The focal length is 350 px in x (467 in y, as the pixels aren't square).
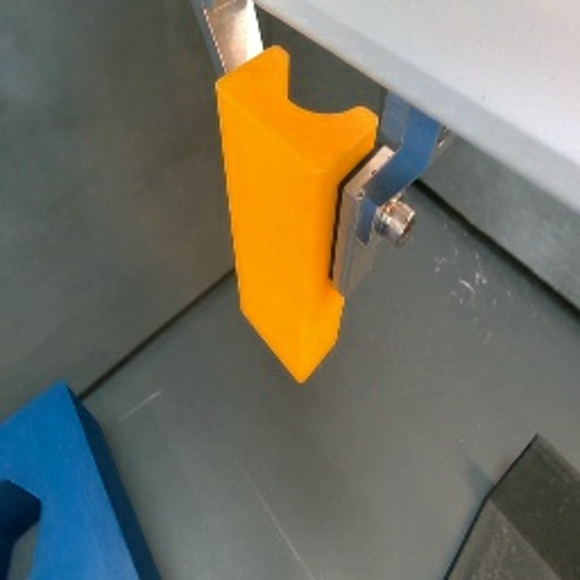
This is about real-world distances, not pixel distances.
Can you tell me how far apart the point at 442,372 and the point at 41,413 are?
253mm

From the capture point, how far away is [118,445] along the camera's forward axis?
0.225 metres

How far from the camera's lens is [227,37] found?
12.1 centimetres

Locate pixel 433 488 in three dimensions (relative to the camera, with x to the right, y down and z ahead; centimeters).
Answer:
(9.5, 9.4, 22.1)

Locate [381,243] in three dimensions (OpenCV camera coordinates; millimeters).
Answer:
(86, -31, 310)

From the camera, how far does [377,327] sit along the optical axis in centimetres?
27.2

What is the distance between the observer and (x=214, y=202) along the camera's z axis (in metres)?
0.270

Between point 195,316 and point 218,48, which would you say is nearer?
point 218,48

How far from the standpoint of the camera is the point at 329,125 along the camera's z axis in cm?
10.7

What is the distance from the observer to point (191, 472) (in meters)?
0.219

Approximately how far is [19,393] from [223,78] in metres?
0.196

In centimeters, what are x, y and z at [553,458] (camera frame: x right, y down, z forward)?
(15.0, 7.0, 19.5)

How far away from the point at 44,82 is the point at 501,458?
337mm

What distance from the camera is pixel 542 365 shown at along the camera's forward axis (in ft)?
0.859

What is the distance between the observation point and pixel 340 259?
119 millimetres

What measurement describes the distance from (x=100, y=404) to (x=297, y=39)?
0.263m

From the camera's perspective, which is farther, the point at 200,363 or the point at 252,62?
the point at 200,363

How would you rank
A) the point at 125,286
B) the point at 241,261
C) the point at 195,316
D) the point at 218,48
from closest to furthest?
the point at 218,48 → the point at 241,261 → the point at 125,286 → the point at 195,316

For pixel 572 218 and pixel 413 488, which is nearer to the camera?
pixel 413 488

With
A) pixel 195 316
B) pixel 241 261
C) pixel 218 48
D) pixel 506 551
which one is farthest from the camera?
pixel 195 316

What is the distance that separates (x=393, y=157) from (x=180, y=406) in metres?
0.192

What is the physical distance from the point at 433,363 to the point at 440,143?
0.646 feet

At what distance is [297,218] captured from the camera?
0.372 ft
